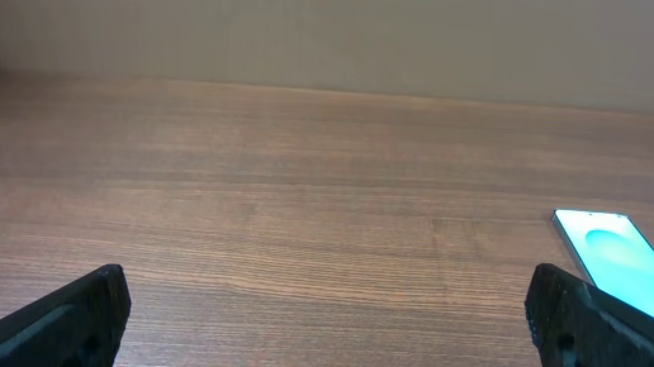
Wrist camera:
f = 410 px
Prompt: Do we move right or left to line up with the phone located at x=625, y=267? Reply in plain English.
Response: The phone located at x=625, y=267? right.

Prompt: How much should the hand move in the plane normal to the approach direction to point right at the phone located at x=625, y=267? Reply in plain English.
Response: It's 23.8 centimetres right and 16.5 centimetres down.

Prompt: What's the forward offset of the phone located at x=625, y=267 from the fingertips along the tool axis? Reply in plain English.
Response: Estimated 18.0 centimetres.

